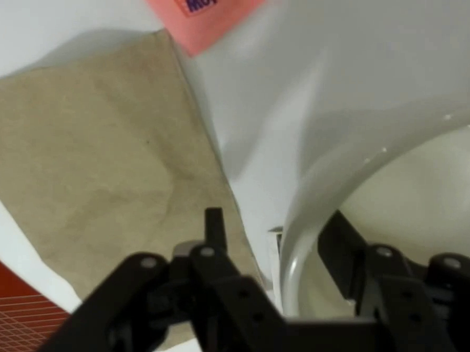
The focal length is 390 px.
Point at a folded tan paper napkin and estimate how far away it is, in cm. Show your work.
Position in the image: (87, 157)
Edge pixels: (16, 221), (213, 146)
Size in the image = √((213 - 16)² + (221 - 146)²) = 211 px
Physical size ≈ 10.2 cm
Distance = focal length × physical size / size in the image = 390 × 10.2 / 211 = 18.9 cm
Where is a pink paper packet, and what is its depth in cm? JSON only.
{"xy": [206, 21], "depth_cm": 14.6}
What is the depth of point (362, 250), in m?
0.132
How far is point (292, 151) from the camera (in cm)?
18.1
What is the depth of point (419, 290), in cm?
9.9
